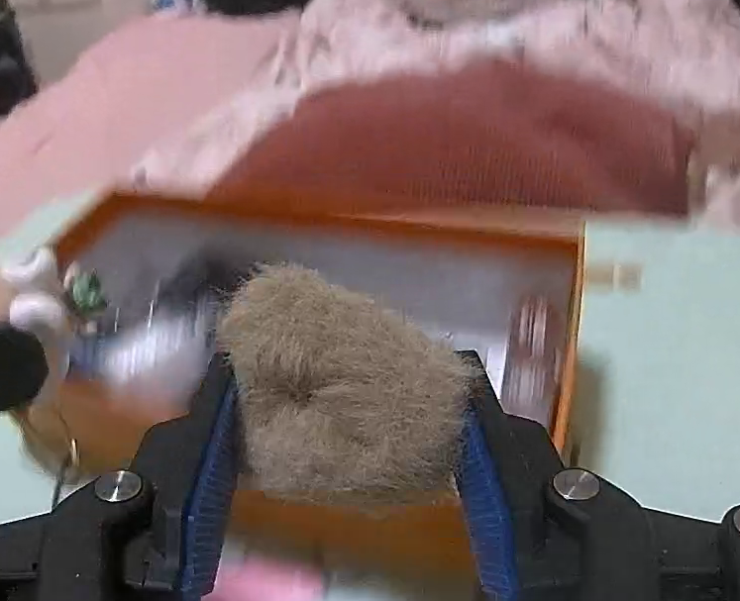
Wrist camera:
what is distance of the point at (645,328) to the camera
27.5 cm
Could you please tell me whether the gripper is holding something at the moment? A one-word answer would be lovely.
Yes
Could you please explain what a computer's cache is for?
A cache keeps frequently used data close at hand so the computer can get to it more quickly.
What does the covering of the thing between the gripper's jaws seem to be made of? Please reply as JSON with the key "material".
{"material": "fur or faux fur"}
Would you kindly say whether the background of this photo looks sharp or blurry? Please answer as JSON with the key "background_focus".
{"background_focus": "blurry"}
